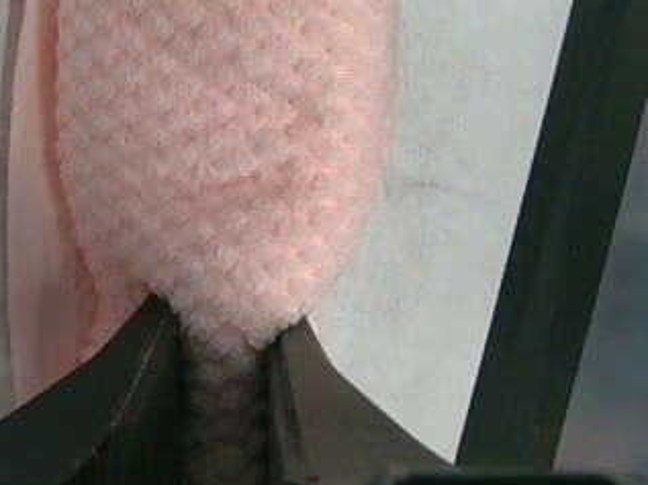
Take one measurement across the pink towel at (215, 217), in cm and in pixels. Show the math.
Actual span: about 6.1 cm
Endpoints: (10, 195), (359, 234)
Span in pixels = sqrt((359 - 10)^2 + (234 - 195)^2) = 351 px
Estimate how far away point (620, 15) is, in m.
0.369
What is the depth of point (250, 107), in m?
0.118
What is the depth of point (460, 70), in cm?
26.0
